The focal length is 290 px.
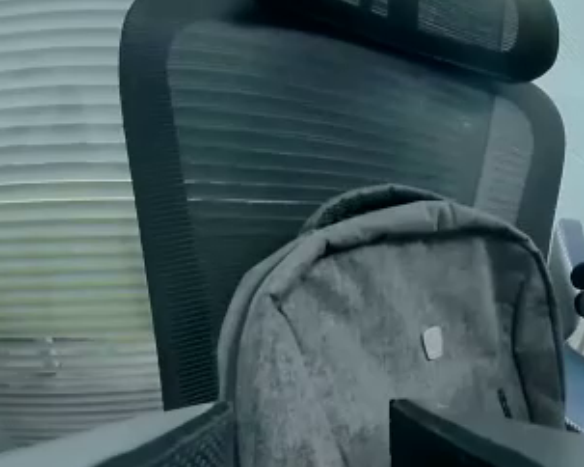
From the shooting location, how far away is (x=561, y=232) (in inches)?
19.96

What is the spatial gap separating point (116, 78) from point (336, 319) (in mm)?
354

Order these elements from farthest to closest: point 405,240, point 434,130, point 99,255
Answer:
point 99,255 > point 434,130 > point 405,240

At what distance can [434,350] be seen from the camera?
0.603 feet

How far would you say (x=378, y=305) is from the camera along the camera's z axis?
17.1cm

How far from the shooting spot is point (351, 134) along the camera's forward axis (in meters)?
0.283

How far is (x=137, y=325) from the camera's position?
1.282 feet

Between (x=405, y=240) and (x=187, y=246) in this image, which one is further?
(x=187, y=246)

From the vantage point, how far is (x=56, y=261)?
32.5 centimetres

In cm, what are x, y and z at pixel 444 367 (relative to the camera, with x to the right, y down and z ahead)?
(11.2, 9.7, 18.3)

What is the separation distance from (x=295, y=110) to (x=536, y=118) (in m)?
0.342

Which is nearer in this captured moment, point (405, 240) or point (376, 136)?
point (405, 240)

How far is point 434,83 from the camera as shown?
296 mm

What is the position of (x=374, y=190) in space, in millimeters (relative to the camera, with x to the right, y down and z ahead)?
(62, -34, 216)

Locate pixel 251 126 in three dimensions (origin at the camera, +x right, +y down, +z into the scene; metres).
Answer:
(-0.036, -0.096, 0.256)

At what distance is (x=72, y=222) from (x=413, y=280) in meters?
0.387

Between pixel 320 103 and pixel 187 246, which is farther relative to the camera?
pixel 320 103

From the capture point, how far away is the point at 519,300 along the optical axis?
0.213 m

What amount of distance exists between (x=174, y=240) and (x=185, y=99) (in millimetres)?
121

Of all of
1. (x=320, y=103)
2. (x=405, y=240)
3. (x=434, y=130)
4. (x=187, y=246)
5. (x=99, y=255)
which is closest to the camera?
(x=405, y=240)

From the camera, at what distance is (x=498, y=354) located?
7.97 inches

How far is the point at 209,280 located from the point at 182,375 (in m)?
0.083

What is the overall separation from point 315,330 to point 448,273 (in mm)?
121
